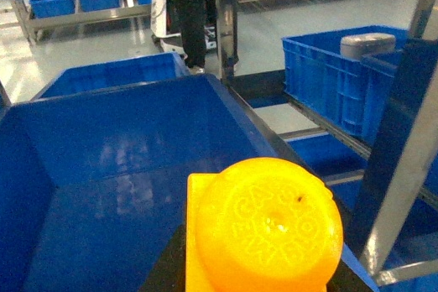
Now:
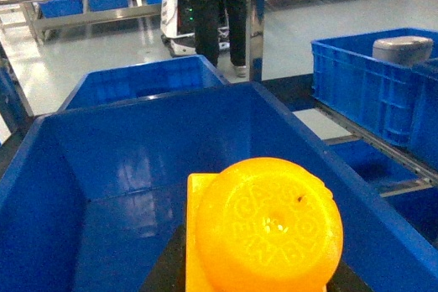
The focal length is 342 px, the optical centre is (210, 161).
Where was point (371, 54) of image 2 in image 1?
[338, 50]
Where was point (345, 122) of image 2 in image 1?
[312, 115]
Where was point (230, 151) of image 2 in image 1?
[190, 140]
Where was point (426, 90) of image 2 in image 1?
[374, 82]
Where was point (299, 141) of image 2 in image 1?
[235, 125]
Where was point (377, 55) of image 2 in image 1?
[342, 51]
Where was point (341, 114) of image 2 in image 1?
[308, 107]
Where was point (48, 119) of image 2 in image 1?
[14, 108]
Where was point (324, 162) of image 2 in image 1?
[249, 141]
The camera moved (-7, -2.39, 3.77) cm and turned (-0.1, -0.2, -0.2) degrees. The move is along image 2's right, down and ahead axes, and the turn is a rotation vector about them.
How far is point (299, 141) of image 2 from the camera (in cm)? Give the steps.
Match in image 1: (235, 125)
Lens distortion: small
Corrected for the turn = (235, 125) rotated by (0.1, 0.2, 0.2) degrees = (236, 124)
Shift in x = 236 − 299 = -63 px
Pixels from centre = 236 − 210 = 26 px
Depth = (focal length × move right − pixels from centre × move ahead) / shift = (342 × (-7) − 26 × 3.77) / (-63) = (-2394 − 98.02) / (-63) = -2492.02 / (-63) = 39.6 cm
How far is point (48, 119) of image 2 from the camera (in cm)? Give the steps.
Match in image 1: (14, 108)
Lens distortion: small
Corrected for the turn = (14, 108) rotated by (0.1, 0.2, 0.2) degrees = (16, 107)
Shift in x = 16 − 48 = -32 px
Pixels from centre = 16 − 210 = -194 px
Depth = (focal length × move right − pixels from centre × move ahead) / shift = (342 × (-7) − (-194) × 3.77) / (-32) = (-2394 − (-731.38)) / (-32) = -1662.62 / (-32) = 52.0 cm
